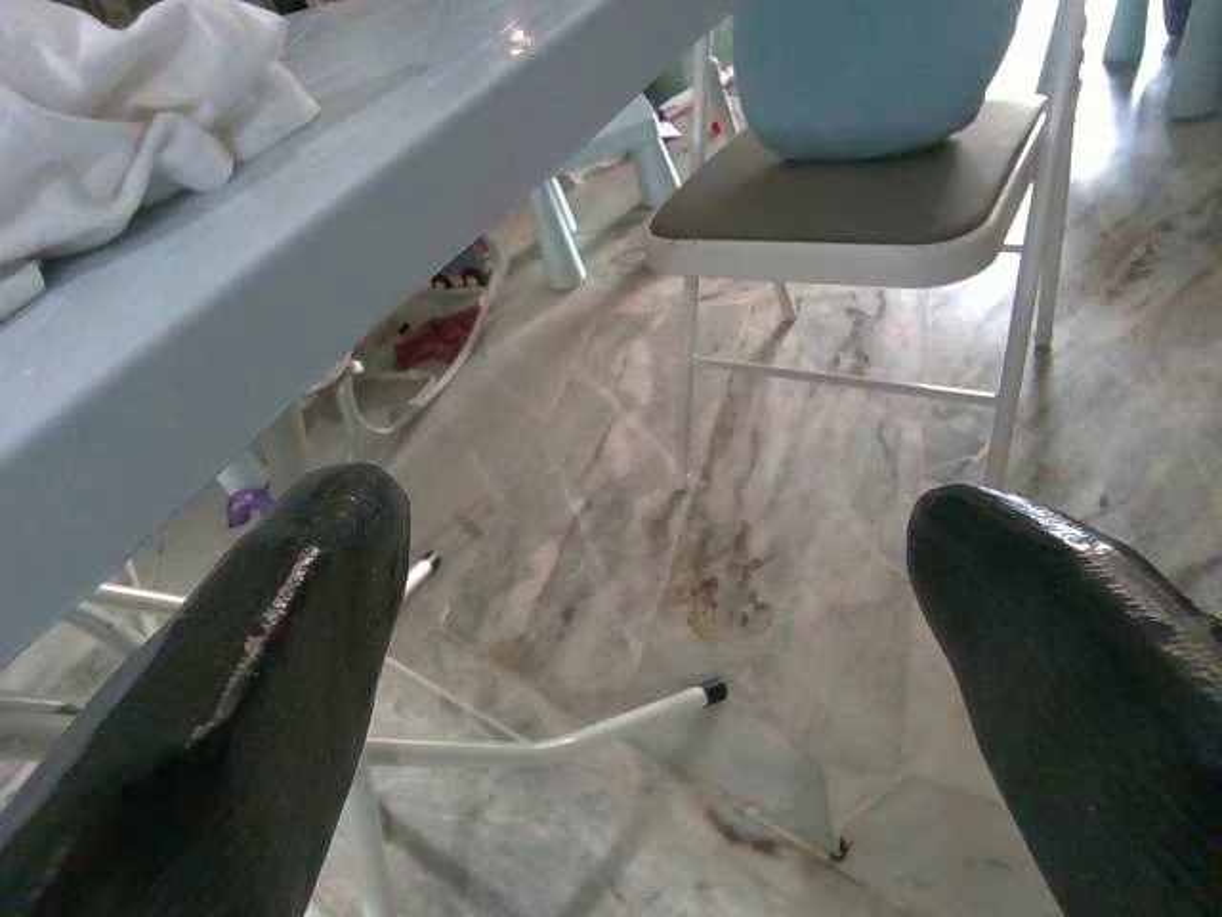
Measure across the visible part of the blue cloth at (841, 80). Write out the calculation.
Real span ≈ 25.8 cm
Opposite edges: (737, 80), (990, 80)
Span in pixels = 990 - 737 = 253 px
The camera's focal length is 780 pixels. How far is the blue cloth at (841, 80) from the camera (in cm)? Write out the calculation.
Distance = focal length × real span / span in pixels = 780 × 25.8 / 253 = 79.5 cm
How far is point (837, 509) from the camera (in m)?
1.032
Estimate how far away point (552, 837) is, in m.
0.840
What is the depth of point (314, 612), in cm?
7.0
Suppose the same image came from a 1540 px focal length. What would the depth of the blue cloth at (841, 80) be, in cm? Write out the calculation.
Distance = focal length × real span / span in pixels = 1540 × 25.8 / 253 = 157.0 cm
